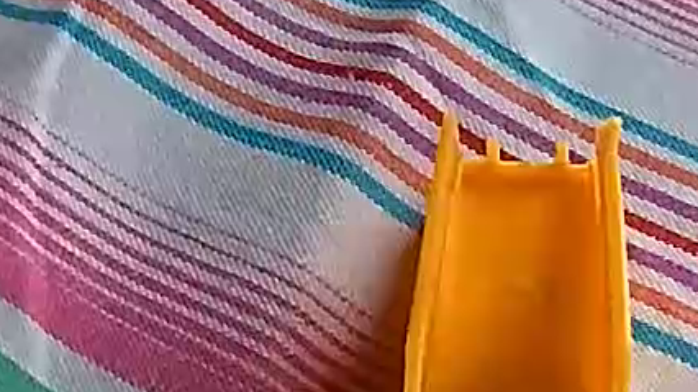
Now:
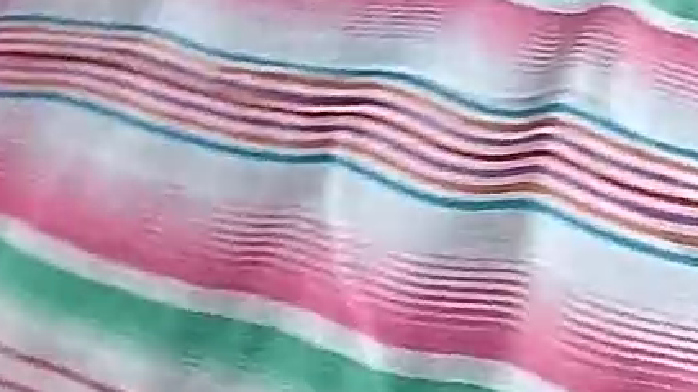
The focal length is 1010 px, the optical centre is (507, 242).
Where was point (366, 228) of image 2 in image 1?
[82, 142]
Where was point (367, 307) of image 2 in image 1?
[49, 272]
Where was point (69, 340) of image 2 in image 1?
out of view
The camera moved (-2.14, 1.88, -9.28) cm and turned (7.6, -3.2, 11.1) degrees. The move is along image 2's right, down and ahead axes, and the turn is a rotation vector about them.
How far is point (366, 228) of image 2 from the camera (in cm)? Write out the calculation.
In image 1: (82, 142)
Lens distortion: too large to triangulate
Depth ≈ 23.4 cm
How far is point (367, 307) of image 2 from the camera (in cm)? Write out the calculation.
In image 1: (49, 272)
Lens distortion: too large to triangulate
Depth ≈ 22.2 cm
